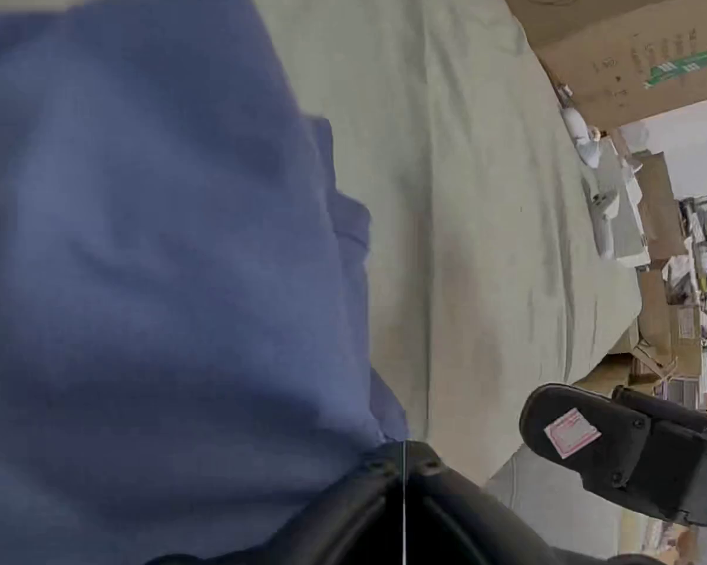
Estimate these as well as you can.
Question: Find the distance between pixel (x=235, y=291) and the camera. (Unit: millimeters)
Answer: 99 millimeters

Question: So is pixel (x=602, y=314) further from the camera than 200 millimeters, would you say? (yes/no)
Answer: yes

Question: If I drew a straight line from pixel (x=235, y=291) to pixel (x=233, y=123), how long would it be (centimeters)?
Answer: 6.1 centimeters

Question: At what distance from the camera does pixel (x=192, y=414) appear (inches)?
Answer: 3.3 inches

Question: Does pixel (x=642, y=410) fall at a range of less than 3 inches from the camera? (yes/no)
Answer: no

